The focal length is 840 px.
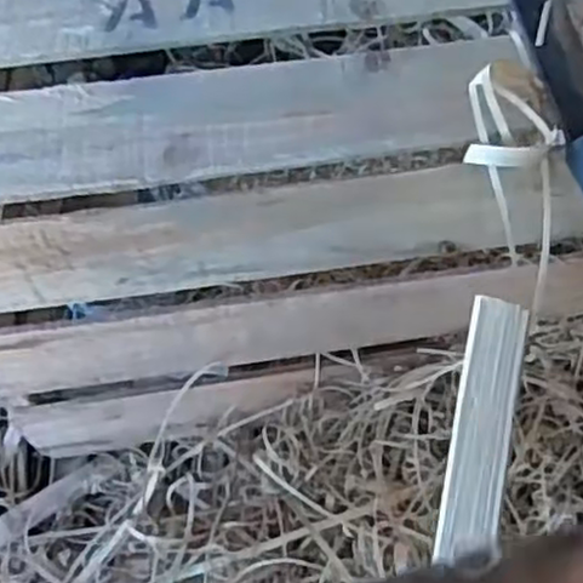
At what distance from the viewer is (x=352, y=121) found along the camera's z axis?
53.4 centimetres

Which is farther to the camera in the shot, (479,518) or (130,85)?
(130,85)

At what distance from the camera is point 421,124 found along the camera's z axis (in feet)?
1.71

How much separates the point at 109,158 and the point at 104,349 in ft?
0.59

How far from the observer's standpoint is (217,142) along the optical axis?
0.54 meters

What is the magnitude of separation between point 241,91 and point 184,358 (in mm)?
233

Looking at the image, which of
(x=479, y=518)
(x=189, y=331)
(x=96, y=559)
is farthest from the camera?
(x=96, y=559)

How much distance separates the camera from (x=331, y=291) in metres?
0.64

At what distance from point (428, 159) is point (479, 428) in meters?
0.33

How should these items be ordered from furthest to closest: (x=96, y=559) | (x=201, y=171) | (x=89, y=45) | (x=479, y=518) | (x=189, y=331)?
1. (x=96, y=559)
2. (x=189, y=331)
3. (x=89, y=45)
4. (x=201, y=171)
5. (x=479, y=518)

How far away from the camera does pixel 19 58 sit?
605 millimetres

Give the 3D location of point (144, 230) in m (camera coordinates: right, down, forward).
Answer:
(-0.095, -0.039, 0.556)

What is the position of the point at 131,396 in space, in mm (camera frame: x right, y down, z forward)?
(-141, 94, 755)

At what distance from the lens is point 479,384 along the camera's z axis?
23.1 cm

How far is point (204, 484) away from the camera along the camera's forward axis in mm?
761

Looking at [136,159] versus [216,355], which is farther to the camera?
[216,355]

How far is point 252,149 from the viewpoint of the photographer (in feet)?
1.76

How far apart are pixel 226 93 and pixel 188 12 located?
3.53 inches

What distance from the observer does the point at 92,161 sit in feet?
1.79

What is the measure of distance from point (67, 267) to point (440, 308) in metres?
0.28

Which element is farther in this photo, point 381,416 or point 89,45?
point 381,416

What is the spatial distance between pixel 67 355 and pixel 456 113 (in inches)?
13.81

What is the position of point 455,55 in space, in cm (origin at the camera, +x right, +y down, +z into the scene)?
(11.1, -16.0, 56.4)
